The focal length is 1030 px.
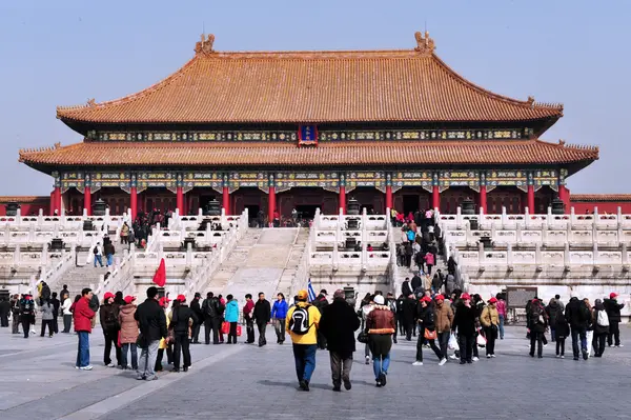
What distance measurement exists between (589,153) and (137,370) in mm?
43576

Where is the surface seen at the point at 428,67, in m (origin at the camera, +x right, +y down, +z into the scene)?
(7.24, -9.10, 65.94)

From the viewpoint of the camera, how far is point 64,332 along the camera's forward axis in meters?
28.3

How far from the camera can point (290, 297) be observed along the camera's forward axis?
98.4 feet

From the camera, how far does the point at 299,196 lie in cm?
6003

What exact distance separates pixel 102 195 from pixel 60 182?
106 inches

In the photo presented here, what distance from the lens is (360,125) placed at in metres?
60.2

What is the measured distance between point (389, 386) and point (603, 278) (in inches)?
811

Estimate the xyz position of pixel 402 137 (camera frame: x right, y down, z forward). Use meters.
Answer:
(5.08, -4.25, 60.22)

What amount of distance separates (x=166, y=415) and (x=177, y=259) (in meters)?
23.7

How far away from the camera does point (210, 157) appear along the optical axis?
58.7m

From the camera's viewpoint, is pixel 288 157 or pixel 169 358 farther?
pixel 288 157

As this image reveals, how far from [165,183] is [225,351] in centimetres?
3761

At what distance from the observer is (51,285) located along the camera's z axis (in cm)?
3344

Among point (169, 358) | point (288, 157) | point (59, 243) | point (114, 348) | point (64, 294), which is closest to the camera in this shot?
point (169, 358)

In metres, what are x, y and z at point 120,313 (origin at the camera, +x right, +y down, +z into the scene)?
(-3.18, 1.68, 16.80)

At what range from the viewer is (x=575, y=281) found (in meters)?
33.7

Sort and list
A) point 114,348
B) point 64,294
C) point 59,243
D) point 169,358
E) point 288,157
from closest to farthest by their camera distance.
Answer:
1. point 169,358
2. point 114,348
3. point 64,294
4. point 59,243
5. point 288,157

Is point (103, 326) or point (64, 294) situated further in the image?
point (64, 294)

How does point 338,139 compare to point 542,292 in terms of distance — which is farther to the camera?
point 338,139

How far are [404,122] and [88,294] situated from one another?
42018 mm

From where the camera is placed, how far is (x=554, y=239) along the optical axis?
38125 millimetres

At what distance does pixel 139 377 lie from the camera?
52.1ft
